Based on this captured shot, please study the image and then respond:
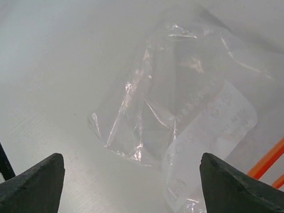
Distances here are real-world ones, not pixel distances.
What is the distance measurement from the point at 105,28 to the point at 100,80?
0.10 m

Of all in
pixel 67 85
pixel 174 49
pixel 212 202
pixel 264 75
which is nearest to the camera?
pixel 212 202

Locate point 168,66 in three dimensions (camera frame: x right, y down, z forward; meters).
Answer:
(0.040, -0.060, 0.420)

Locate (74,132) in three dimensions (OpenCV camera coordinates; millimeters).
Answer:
(-107, 42, 433)

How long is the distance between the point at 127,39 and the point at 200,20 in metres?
0.12

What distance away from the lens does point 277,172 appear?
33.0 cm

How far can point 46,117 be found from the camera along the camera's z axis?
45.9 centimetres

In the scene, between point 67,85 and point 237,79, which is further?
point 67,85

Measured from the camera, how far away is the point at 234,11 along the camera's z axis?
0.42m

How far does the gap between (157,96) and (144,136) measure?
6.2 cm

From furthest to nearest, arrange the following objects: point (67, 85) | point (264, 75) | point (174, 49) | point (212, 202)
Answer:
point (67, 85) > point (174, 49) > point (264, 75) > point (212, 202)

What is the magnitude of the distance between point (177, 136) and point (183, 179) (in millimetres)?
45

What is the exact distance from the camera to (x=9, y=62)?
1.732ft

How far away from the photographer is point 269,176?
0.33m

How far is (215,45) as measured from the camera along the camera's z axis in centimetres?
40.9

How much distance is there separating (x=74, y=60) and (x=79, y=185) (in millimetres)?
213

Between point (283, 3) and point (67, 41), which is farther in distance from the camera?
point (67, 41)

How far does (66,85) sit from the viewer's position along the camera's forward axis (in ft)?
1.53

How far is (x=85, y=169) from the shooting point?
406 mm

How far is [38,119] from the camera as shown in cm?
46.4

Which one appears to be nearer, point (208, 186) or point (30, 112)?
point (208, 186)

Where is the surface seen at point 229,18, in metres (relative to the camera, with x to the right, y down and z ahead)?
(0.129, -0.130, 0.418)

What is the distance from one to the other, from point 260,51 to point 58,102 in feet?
1.05
